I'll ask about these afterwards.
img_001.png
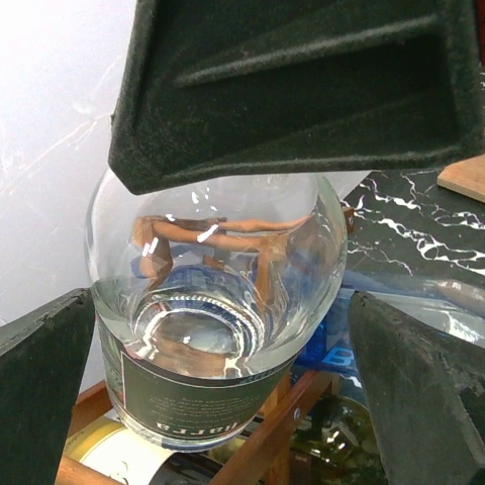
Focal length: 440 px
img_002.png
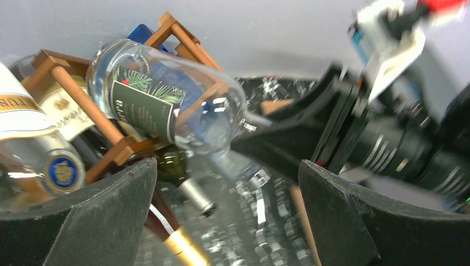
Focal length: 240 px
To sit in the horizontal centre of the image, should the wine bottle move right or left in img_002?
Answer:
right
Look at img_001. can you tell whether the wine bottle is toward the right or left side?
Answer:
left
